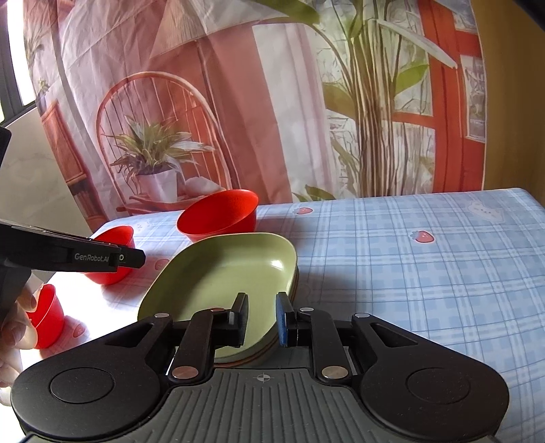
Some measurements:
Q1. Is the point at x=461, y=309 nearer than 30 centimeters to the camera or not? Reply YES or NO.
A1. YES

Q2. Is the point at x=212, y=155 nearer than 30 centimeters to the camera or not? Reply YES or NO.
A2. NO

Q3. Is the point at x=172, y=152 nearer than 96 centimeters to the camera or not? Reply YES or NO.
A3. YES

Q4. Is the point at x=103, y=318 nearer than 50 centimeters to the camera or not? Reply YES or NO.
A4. YES

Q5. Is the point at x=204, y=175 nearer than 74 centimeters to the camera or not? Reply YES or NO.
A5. YES

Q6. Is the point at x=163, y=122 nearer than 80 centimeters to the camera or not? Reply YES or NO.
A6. YES

